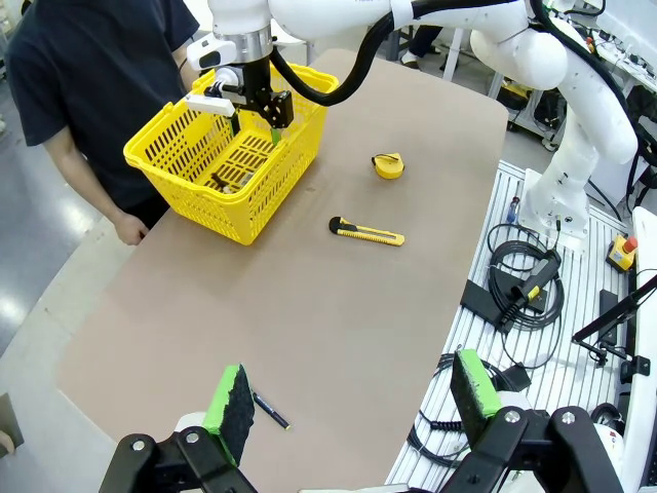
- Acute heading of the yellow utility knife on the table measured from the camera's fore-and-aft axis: 75°
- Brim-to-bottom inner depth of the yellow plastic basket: 7 inches
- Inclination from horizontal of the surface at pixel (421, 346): 0°
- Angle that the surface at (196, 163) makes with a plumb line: 5°
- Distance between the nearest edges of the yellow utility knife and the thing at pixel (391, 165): 5 inches
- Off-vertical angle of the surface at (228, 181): 87°
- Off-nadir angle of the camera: 32°
